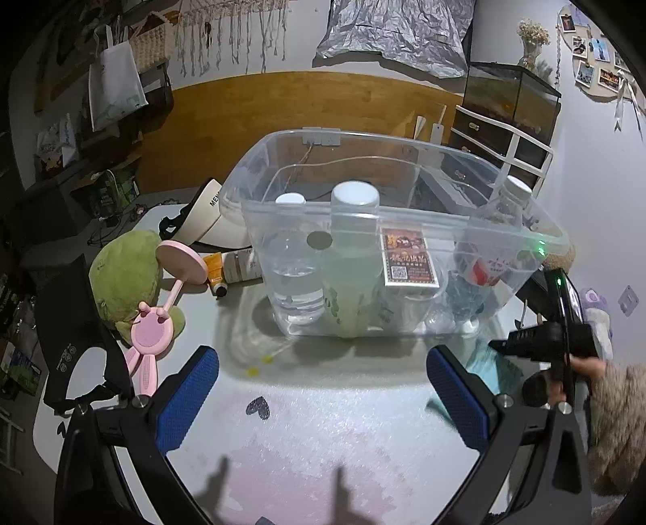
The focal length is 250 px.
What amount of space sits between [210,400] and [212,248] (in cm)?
28.6

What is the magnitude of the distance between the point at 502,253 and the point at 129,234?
1.695ft

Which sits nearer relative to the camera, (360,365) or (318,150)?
(360,365)

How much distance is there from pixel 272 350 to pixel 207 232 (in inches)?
10.11

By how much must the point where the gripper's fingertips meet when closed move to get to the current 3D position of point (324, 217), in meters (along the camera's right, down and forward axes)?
(0.003, -0.076, 0.037)

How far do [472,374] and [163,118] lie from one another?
1.39m

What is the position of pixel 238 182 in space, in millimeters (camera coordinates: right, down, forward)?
(-76, -87, 209)

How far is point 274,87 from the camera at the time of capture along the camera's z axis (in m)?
0.82

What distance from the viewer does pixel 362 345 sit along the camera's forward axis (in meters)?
0.32

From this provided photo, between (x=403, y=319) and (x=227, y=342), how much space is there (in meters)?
0.23

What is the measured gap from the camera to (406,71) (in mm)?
742

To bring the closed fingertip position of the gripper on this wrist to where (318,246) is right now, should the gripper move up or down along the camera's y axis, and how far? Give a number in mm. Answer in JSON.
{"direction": "up", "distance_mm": 59}

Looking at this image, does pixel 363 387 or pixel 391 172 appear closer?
pixel 363 387

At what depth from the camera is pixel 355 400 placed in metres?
0.27

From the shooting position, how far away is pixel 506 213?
0.19m

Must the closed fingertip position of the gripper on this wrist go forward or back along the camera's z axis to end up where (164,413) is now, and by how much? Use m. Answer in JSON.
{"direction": "back", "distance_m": 0.070}

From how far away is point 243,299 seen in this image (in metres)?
0.37

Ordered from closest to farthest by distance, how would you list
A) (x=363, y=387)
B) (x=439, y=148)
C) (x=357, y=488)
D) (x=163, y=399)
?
(x=163, y=399), (x=357, y=488), (x=363, y=387), (x=439, y=148)

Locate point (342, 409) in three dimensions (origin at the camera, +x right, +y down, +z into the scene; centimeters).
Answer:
(2.5, 15.5, 26.0)

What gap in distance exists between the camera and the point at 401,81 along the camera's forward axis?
77.8 centimetres

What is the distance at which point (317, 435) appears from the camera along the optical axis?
0.777 feet

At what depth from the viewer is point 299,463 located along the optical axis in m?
0.21

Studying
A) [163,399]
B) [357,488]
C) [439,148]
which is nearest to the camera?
[163,399]

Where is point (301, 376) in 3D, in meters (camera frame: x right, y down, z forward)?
(-0.024, 0.124, 0.289)

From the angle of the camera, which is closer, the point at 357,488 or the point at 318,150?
the point at 357,488

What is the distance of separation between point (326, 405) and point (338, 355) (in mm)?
71

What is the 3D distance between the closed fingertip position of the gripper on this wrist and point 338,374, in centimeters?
18.5
